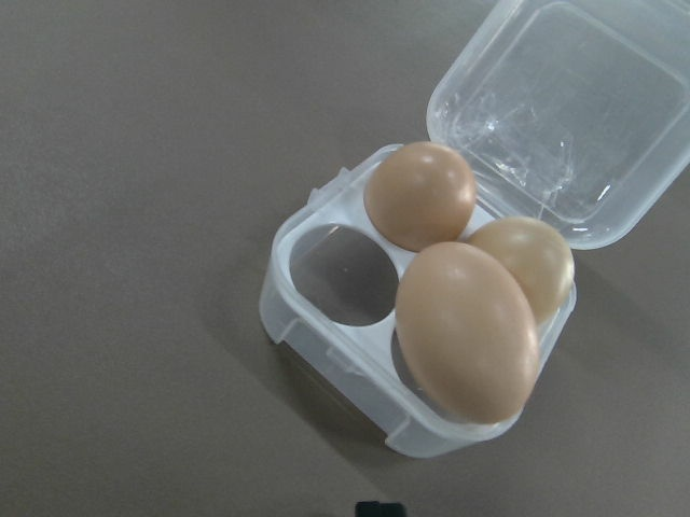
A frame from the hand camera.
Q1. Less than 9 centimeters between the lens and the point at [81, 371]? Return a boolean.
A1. False

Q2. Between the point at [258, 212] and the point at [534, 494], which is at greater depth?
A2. The point at [258, 212], it's more distant.

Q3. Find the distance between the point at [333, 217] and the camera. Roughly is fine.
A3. It's about 19 centimeters away.

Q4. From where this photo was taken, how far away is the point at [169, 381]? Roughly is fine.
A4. Maybe 17 centimeters.

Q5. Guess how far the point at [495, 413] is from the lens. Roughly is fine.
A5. 14 centimeters or so.

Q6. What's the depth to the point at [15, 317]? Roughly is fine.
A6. It's roughly 16 centimeters from the lens.

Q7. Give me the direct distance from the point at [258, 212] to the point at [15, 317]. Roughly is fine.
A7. 10 centimeters or so.

